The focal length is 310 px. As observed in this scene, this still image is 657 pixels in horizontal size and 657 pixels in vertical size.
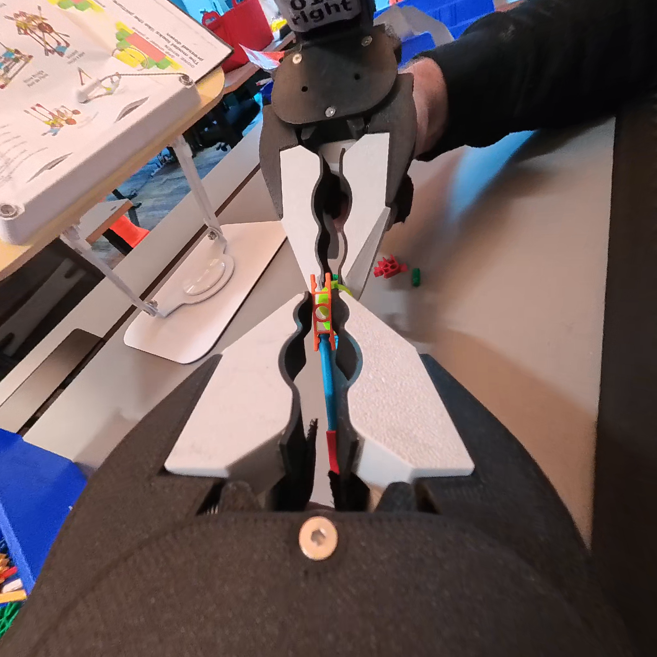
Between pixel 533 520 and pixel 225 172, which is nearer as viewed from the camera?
pixel 533 520

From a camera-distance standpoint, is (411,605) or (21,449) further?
(21,449)

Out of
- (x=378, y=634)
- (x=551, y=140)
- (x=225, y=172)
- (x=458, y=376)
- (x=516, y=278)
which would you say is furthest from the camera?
(x=225, y=172)

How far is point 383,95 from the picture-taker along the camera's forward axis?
16.1cm

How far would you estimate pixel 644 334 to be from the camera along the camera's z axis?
0.17m

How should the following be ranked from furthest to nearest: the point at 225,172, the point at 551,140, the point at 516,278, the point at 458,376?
the point at 225,172 > the point at 551,140 > the point at 516,278 > the point at 458,376

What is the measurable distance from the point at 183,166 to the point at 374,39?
0.26 metres

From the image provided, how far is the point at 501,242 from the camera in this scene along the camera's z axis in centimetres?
26.2

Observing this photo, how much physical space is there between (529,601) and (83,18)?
483 millimetres

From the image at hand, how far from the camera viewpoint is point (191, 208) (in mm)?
583

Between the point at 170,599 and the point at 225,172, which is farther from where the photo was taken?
the point at 225,172

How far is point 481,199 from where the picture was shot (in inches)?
11.87

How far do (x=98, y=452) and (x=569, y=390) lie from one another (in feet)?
1.26

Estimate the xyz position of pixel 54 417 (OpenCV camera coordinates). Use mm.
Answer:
(-316, 102, 349)

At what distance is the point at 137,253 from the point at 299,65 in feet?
1.64

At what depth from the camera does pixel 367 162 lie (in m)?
0.17

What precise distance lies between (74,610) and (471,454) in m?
0.07

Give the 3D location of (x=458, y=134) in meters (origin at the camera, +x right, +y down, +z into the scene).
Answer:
(0.110, -0.165, 0.261)

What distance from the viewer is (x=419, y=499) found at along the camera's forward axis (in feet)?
0.20

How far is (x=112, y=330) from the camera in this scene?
1.391ft

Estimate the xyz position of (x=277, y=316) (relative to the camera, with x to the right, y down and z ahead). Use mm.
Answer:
(-19, -5, 112)

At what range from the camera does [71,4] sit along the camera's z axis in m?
0.28

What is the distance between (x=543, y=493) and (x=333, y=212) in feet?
0.60
